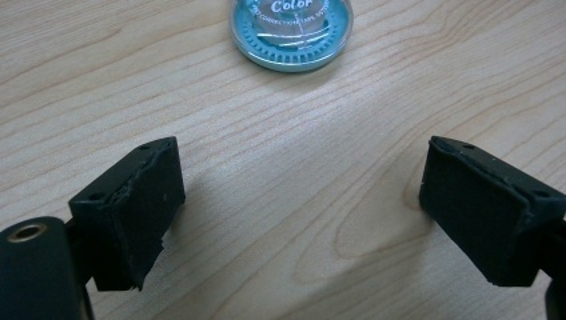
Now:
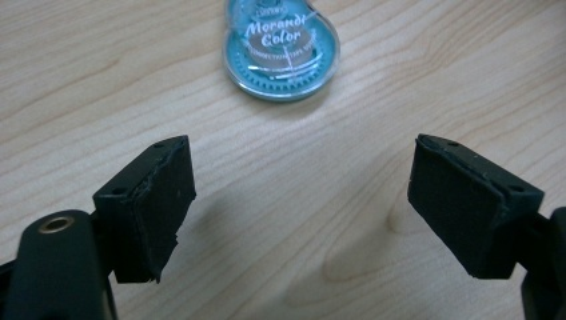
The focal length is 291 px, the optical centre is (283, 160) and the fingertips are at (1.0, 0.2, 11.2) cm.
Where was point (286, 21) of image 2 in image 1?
out of view
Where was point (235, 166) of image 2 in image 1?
[242, 136]
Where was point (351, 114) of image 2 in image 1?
[364, 86]
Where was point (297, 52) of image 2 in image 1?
[308, 19]
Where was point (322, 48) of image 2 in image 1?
[334, 19]
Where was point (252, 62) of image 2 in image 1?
[261, 30]
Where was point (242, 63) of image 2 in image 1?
[250, 33]
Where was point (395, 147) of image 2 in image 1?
[411, 120]
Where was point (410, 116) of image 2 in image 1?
[426, 90]
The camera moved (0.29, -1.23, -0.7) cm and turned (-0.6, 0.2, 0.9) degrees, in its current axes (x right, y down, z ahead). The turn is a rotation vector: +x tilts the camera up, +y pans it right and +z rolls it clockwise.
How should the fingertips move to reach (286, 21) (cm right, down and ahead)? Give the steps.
Same point in image 1: out of view, so can't triangulate
Depth by eye ≈ 12.8 cm
Right of the camera = (x − centre x) × depth / focal length = (286 − 283) × 12.8 / 291 = 0.1 cm
Down from the camera = (y − centre y) × depth / focal length = (21 − 160) × 12.8 / 291 = -6.1 cm
Offset = (right, down, depth) − fingertips = (0.1, -6.1, 12.8) − (1.0, 0.2, 11.2) = (-0.9, -6.3, 1.6) cm
Would the fingertips close on that exact spot? no
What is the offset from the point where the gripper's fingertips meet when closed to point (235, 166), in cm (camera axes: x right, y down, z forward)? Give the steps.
Same point in image 1: (242, 136)
Lens distortion: small
With the camera's turn undone = (242, 136) rotated by (0.6, -0.2, -0.9) degrees = (241, 134)
Parallax in y = 134 − 166 = -32 px
Pixels from centre = 134 − 160 = -26 px
Depth = (focal length × move down − pixels from centre × move ahead) / parallax = (291 × (-1.23) − (-26) × (-0.7)) / (-32) = (-357.93 − 18.2) / (-32) = -376.13 / (-32) = 11.8 cm
Right of the camera = (x − centre x) × depth / focal length = (235 − 283) × 11.8 / 291 = -1.9 cm
Down from the camera = (y − centre y) × depth / focal length = (166 − 160) × 11.8 / 291 = 0.2 cm
Offset = (right, down, depth) − fingertips = (-1.9, 0.2, 11.8) − (1.0, 0.2, 11.2) = (-2.9, 0.0, 0.6) cm
Would the fingertips close on that exact spot? maybe
